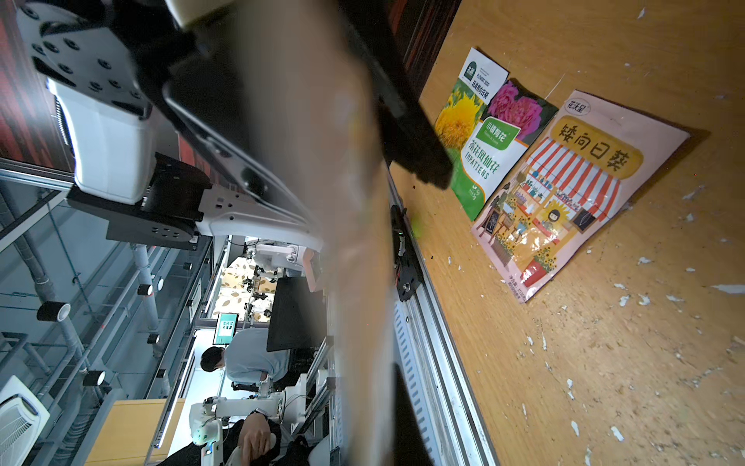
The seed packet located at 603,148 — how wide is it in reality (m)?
0.102 m
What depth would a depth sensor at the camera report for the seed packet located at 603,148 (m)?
0.221 m
